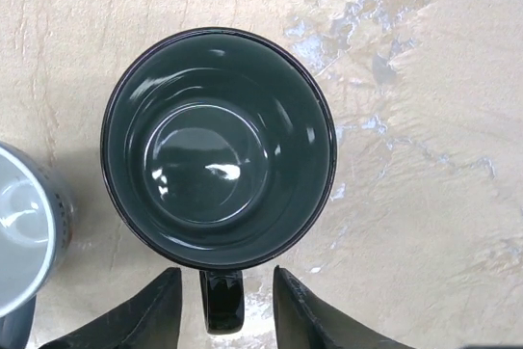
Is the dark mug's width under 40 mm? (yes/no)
no
